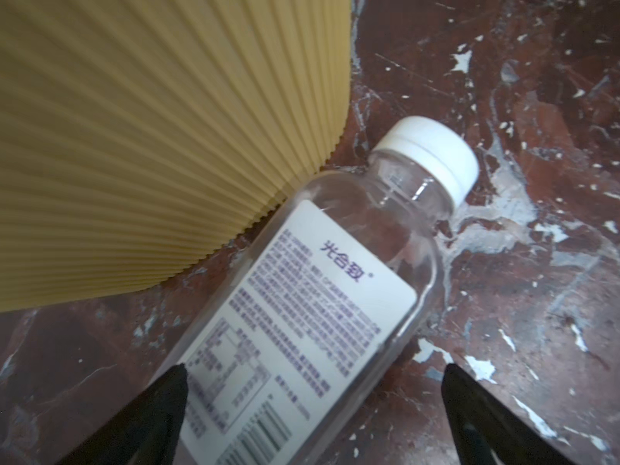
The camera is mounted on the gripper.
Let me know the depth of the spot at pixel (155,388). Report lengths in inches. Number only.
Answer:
3.2
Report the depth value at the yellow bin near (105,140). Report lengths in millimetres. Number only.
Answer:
60
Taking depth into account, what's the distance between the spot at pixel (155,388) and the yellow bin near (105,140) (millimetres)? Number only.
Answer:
67
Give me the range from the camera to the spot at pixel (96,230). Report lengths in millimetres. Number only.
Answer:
83
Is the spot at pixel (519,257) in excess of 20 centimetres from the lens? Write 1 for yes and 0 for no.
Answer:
0
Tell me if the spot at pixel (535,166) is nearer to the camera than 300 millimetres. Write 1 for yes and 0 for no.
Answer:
1
